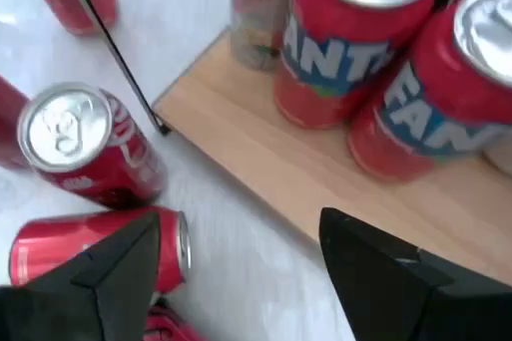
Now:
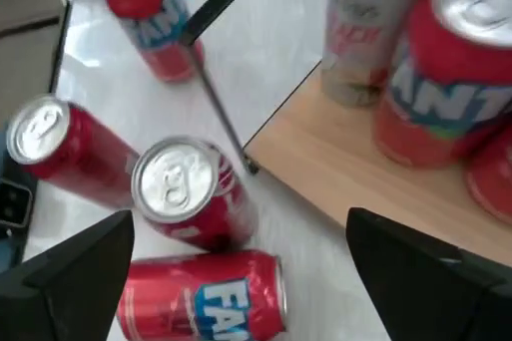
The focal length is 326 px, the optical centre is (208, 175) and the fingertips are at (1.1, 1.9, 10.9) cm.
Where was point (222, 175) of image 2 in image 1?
[117, 124]
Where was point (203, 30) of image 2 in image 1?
out of view
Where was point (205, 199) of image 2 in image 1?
[97, 148]
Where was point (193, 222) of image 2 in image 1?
[85, 172]
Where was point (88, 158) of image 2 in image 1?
out of view
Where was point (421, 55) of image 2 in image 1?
[303, 9]
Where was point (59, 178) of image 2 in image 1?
out of view
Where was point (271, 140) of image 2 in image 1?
[182, 99]
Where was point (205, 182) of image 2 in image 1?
[99, 131]
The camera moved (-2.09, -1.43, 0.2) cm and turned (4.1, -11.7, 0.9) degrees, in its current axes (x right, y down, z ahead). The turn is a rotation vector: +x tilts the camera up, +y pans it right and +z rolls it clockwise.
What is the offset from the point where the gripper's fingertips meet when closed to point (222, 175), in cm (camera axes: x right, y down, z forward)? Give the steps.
Same point in image 1: (117, 124)
Lens distortion: small
With the camera's turn undone = (117, 124) rotated by (-4.1, 11.7, -0.9) degrees = (186, 150)
Parallax in x = 186 − 222 = -36 px
Pixels from centre = 186 − 208 = -22 px
Depth = (focal length × move right − pixels from centre × move ahead) ÷ parallax = (326 × (-2.09) − (-22) × 0.2) ÷ (-36) = (-681.34 − (-4.4)) ÷ (-36) = -676.94 ÷ (-36) = 18.8 cm
Right of the camera = (x − centre x) × depth ÷ focal length = (222 − 208) × 18.8 ÷ 326 = 0.8 cm
Down from the camera = (y − centre y) × depth ÷ focal length = (175 − 175) × 18.8 ÷ 326 = 0.0 cm
From the fingertips = (right, down, depth) − fingertips = (0.8, 0.0, 18.8) − (1.1, 1.9, 10.9) = (-0.3, -1.9, 7.9) cm
Between the fingers? no
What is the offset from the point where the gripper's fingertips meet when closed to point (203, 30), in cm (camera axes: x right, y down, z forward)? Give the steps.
Same point in image 1: out of view, so can't triangulate
Estimated depth ≈ 15.1 cm
Right of the camera = (x − centre x) × depth ÷ focal length = (203 − 208) × 15.1 ÷ 326 = -0.2 cm
Down from the camera = (y − centre y) × depth ÷ focal length = (30 − 175) × 15.1 ÷ 326 = -6.7 cm
From the fingertips = (right, down, depth) − fingertips = (-0.2, -6.7, 15.1) − (1.1, 1.9, 10.9) = (-1.3, -8.6, 4.2) cm
Between the fingers? no
